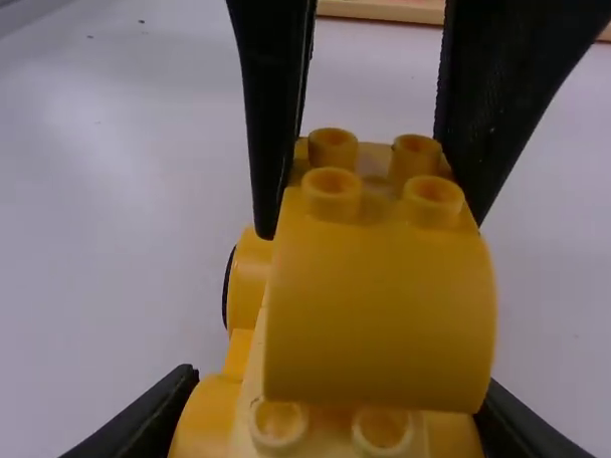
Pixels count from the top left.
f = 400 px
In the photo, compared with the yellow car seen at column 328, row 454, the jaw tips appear higher.
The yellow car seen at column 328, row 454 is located 3.5 cm from the end effector's fingertips.
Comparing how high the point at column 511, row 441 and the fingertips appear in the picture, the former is lower.
